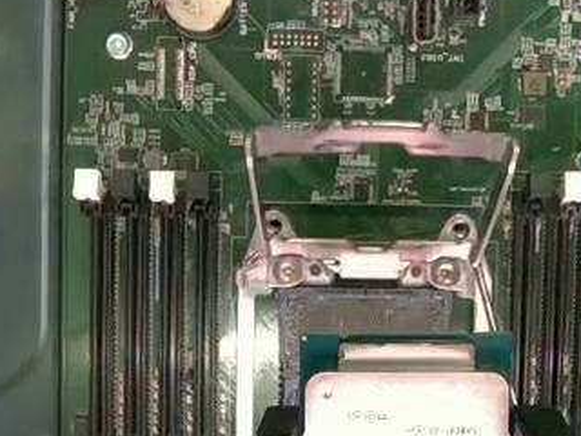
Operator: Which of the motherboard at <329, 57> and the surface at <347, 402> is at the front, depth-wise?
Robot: Comparing the motherboard at <329, 57> and the surface at <347, 402>, the smaller distance from the camera belongs to the surface at <347, 402>.
